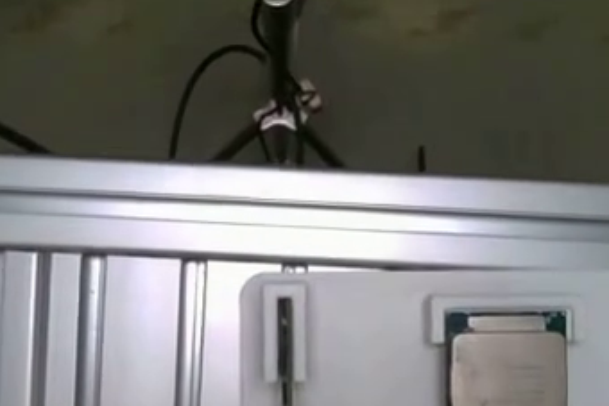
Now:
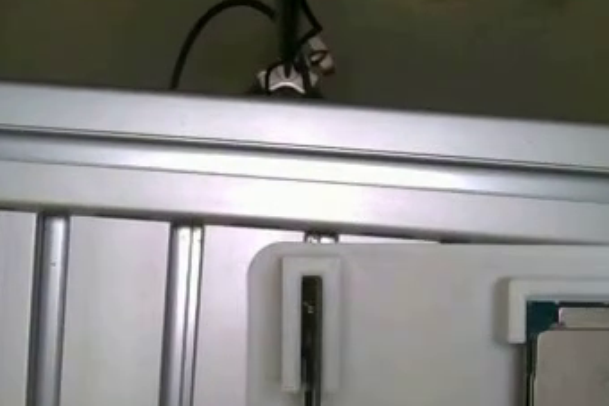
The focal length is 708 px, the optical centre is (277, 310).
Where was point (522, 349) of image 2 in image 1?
[443, 348]
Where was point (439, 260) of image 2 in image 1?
[381, 283]
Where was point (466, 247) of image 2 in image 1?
[401, 273]
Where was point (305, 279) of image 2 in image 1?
[280, 300]
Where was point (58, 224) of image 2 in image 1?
[96, 262]
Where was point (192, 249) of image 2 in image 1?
[198, 278]
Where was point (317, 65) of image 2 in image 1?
[307, 104]
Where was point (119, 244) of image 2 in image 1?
[143, 276]
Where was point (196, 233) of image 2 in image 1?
[200, 266]
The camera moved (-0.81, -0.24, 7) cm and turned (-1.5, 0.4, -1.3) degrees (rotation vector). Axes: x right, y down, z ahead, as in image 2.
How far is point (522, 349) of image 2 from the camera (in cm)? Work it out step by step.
Same point in image 1: (443, 348)
Lens distortion: small
With the camera's turn undone = (443, 348) rotated by (1.5, -0.4, 1.3) degrees = (437, 333)
Shift in x = 437 - 522 = -85 px
Pixels from centre = 437 - 277 = 160 px
Depth = (focal length * move right - pixels from centre * move ahead) / shift = (708 * (-0.81) - 160 * 7) / (-85) = (-573.48 - 1120) / (-85) = -1693.48 / (-85) = 19.9 cm
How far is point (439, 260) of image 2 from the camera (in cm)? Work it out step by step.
Same point in image 1: (381, 283)
Lens distortion: small
With the camera's turn undone = (381, 283) rotated by (1.5, -0.4, 1.3) degrees = (377, 267)
Shift in x = 377 - 439 = -62 px
Pixels from centre = 377 - 277 = 100 px
Depth = (focal length * move right - pixels from centre * move ahead) / shift = (708 * (-0.81) - 100 * 7) / (-62) = (-573.48 - 700) / (-62) = -1273.48 / (-62) = 20.5 cm
